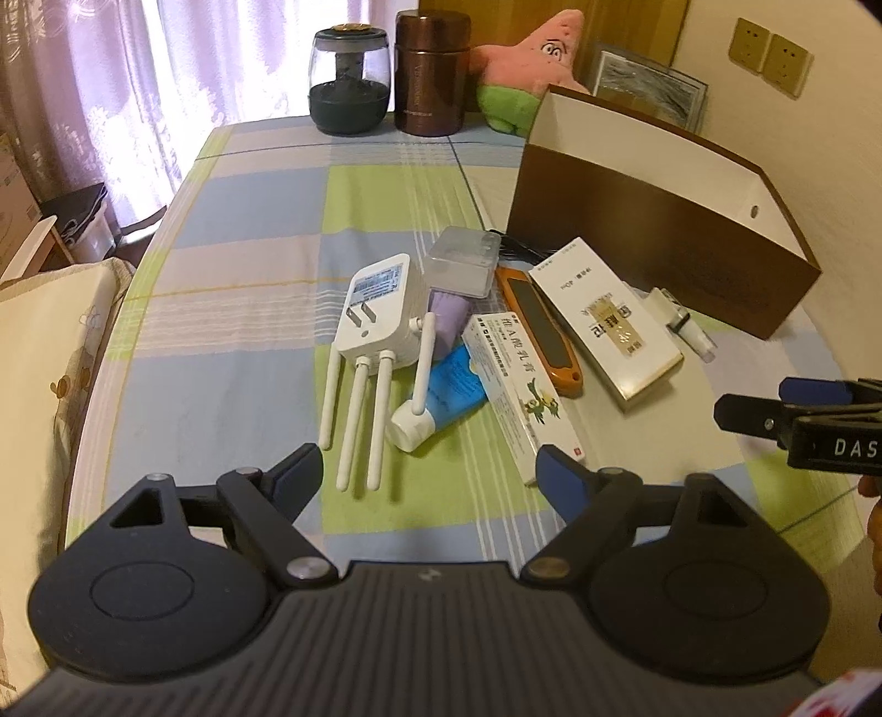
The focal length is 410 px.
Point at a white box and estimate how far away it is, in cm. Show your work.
Pixel: (525, 401)
Edges: (492, 405), (549, 379)
Size in the image = sqrt((549 - 492)^2 + (405 - 379)^2) = 63 px
Real size ≈ 4.5 cm
Depth = focal length * real size / size in the image = 410 * 4.5 / 63 = 29.3 cm
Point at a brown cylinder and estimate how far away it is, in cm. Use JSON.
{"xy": [433, 38], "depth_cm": 44.0}
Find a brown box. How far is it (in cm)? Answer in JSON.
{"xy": [678, 212], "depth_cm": 30.5}
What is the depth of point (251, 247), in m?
0.38
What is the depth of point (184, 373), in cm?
29.1
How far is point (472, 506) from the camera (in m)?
0.25
